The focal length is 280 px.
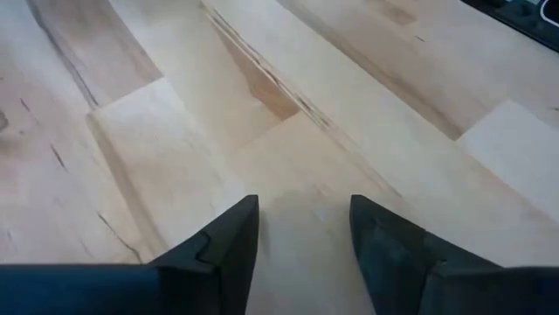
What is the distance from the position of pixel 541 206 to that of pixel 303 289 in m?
0.10

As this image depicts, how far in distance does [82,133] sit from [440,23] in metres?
0.20

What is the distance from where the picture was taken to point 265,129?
0.13m

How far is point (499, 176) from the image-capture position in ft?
0.38

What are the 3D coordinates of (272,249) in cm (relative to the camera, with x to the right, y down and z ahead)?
(-0.3, 3.3, 10.3)

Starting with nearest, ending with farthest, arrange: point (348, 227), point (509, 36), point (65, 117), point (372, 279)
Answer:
point (372, 279) < point (348, 227) < point (65, 117) < point (509, 36)

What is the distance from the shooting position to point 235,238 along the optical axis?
7.1cm

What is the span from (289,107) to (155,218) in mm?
76

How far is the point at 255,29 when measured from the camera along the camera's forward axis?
0.541ft

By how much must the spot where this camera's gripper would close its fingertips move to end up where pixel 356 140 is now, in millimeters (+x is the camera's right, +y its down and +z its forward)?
(23, -28, 17)

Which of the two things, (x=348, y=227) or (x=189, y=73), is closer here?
(x=348, y=227)

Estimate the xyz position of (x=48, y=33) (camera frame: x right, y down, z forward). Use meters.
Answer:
(-0.138, -0.075, 0.166)

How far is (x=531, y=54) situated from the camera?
0.15m

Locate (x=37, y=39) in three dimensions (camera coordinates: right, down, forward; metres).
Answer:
(-0.142, -0.070, 0.163)

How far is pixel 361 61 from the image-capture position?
0.495 ft

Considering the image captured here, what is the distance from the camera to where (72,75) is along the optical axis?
0.15 metres

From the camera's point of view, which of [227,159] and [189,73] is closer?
[227,159]

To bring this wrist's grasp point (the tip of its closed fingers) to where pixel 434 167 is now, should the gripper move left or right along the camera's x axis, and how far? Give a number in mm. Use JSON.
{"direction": "right", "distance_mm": 54}

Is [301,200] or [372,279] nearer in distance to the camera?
[372,279]

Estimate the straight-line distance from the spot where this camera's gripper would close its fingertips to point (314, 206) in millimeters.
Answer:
3

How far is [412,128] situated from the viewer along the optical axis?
12.9 cm

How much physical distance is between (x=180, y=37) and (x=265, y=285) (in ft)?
0.47

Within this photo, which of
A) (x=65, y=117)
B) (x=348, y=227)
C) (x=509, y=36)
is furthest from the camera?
(x=509, y=36)

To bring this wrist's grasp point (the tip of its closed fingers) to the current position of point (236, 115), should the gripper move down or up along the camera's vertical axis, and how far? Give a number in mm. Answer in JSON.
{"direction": "up", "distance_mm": 40}

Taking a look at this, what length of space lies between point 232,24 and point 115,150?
0.320 feet

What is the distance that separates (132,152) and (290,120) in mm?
72

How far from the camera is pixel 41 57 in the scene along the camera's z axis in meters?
0.16
